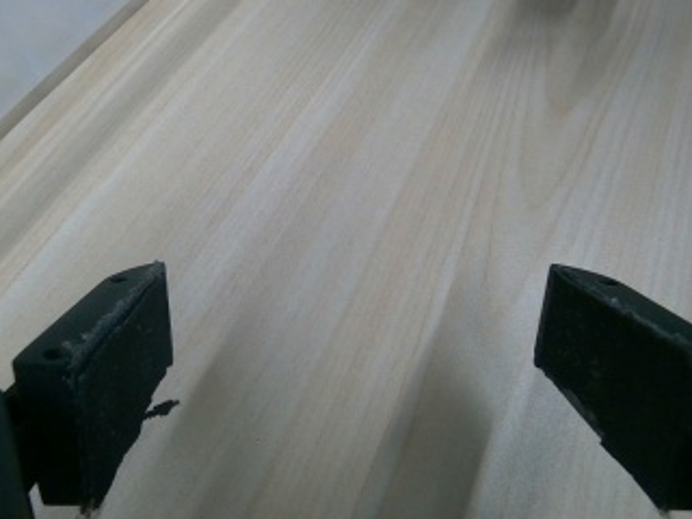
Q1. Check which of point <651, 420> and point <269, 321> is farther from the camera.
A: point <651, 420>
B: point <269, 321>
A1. B

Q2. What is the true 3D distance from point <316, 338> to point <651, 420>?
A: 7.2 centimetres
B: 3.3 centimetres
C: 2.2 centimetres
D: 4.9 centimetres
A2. A

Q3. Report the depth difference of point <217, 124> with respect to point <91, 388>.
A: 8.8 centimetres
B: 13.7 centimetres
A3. A

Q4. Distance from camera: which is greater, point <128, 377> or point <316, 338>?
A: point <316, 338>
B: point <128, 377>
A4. A

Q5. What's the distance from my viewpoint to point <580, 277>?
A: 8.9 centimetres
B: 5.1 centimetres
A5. A

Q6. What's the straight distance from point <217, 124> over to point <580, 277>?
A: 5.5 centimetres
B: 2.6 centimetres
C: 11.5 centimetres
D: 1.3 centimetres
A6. C

